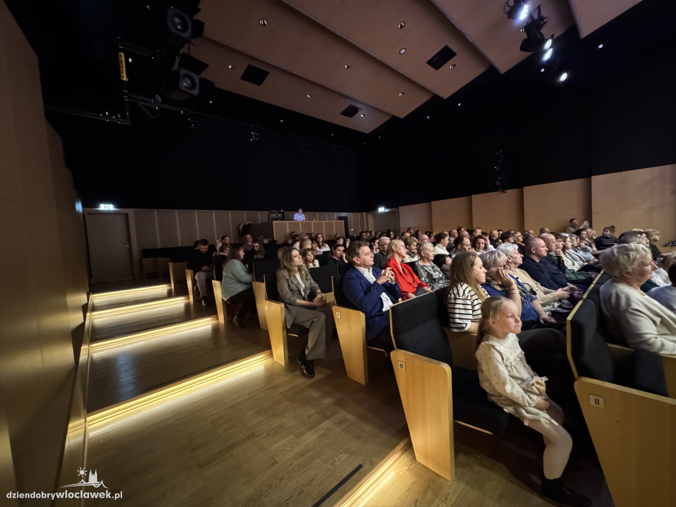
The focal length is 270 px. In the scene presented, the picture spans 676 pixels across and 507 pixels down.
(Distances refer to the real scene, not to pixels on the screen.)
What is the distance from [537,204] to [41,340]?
11.4 meters

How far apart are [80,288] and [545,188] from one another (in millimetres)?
11994

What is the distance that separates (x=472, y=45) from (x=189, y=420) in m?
8.71

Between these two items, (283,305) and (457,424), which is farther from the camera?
(283,305)

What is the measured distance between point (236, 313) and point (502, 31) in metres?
7.97

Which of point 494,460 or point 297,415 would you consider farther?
point 297,415

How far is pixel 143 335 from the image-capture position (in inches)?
140

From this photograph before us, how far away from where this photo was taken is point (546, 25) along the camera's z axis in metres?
5.78

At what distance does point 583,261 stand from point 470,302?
161 inches

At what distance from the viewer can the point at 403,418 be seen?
77.0 inches

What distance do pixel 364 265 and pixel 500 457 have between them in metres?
1.64

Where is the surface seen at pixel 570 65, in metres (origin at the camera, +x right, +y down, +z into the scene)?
(6.34, -5.15, 7.44)

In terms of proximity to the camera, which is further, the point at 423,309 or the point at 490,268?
the point at 490,268

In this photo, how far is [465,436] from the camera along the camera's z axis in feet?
5.84

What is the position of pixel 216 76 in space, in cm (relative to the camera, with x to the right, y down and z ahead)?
(-288, -417, 643)

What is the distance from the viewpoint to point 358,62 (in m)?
6.75

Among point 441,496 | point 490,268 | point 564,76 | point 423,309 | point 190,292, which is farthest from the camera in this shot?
point 564,76

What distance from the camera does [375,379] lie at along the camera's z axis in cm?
247

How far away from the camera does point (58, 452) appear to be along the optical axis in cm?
107

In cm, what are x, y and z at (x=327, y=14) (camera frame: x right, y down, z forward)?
(-21, -465, 530)

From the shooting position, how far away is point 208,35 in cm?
532

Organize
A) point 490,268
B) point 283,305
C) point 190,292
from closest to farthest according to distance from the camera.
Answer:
point 490,268
point 283,305
point 190,292

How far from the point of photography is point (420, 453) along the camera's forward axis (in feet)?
5.20
